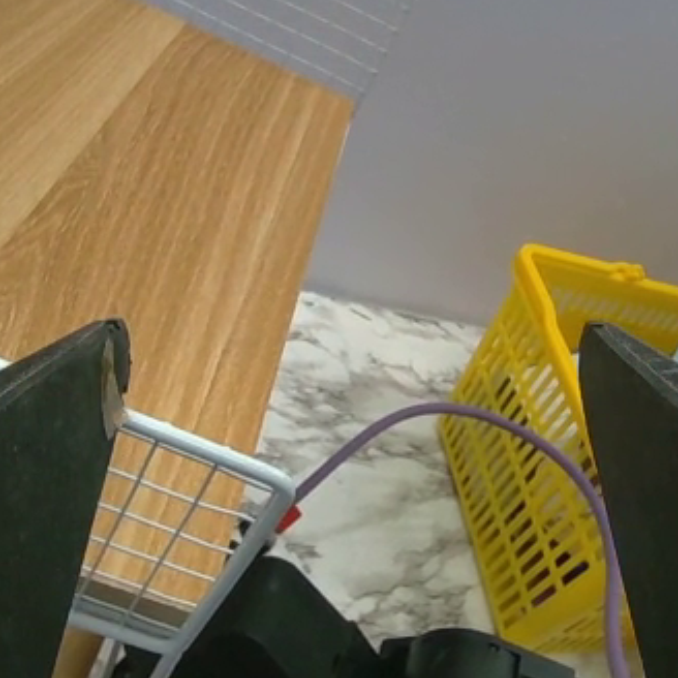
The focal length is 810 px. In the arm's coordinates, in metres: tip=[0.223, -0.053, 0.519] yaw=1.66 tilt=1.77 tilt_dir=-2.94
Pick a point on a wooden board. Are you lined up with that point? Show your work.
Wooden board: at (21, 158)
Spot straight below the gripper: (187, 587)
Gap right in the picture: about -0.089 m
Gap up in the picture: about 0.135 m
Picture right, in the arm's axes = (cos(yaw), sin(yaw)) = (cos(1.66), sin(1.66)) = (-0.089, 0.996)
Picture up, in the arm's axes = (-sin(yaw), cos(yaw)) = (-0.996, -0.089)
Move = gap right * picture right + gap up * picture up = -0.089 * (-0.089, 0.996) + 0.135 * (-0.996, -0.089) = (-0.127, -0.101) m
Target = tip + move = (0.223, -0.053) + (-0.127, -0.101) = (0.096, -0.154) m
Distance to move = sqrt((-0.127)^2 + (-0.101)^2) = 0.162 m
Lined up (within 0.02 m)? 0.162 >= 0.02, so no
